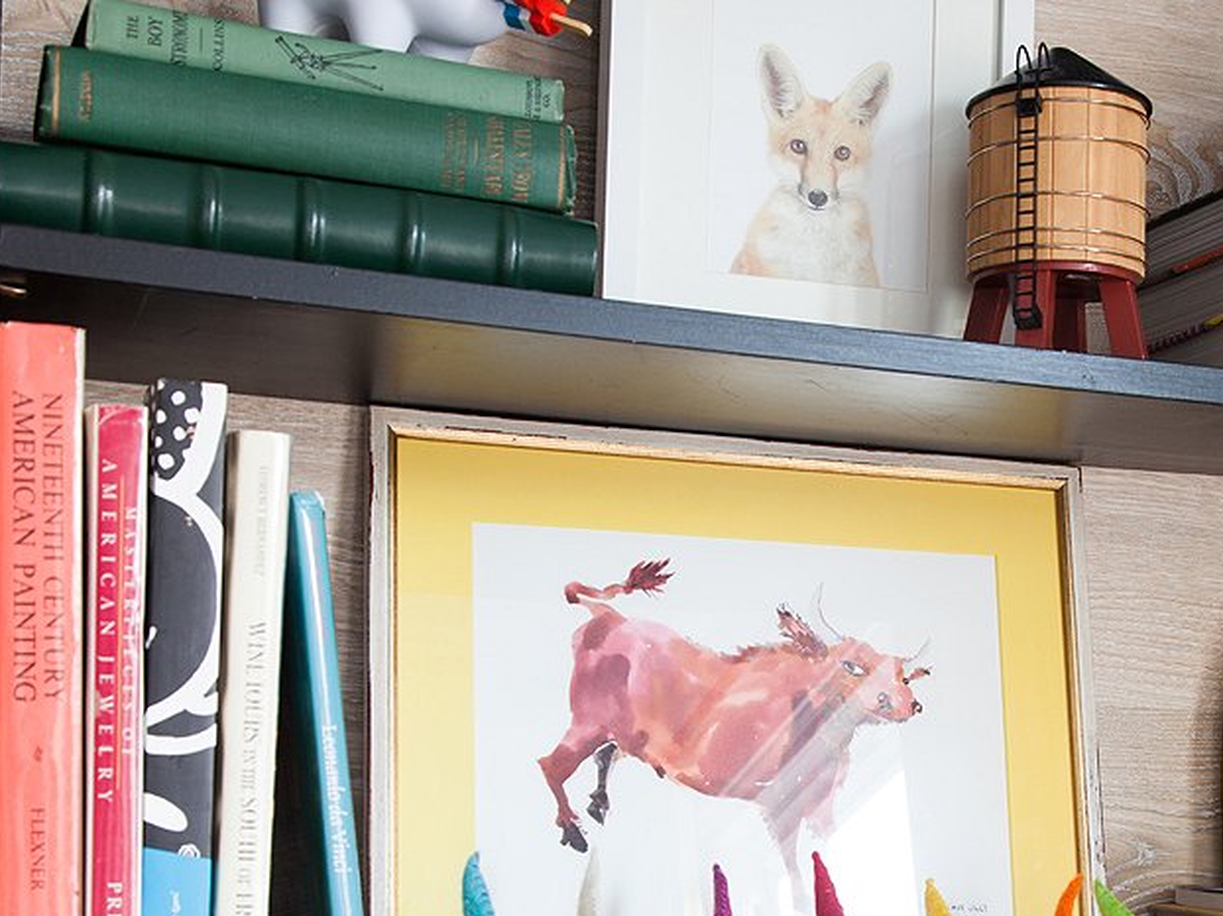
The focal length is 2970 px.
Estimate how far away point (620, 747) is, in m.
1.327
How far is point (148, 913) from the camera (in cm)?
107.9
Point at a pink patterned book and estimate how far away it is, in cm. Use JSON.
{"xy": [116, 761], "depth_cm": 106.8}
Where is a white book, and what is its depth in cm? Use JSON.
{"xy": [246, 771], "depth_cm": 109.4}
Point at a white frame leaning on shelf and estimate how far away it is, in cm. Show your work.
Position in the image: (679, 799)
Opposite edges: (370, 687), (1086, 755)
Apparent span = sqrt((1086 - 370)**2 + (755 - 687)**2) = 719 px
Real span ~ 32.6 cm
Depth = focal length * real span / apparent span = 2970 * 32.6 / 719 = 134.7 cm
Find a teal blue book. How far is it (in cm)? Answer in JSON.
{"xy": [321, 818], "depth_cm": 114.1}
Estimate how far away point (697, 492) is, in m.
1.355
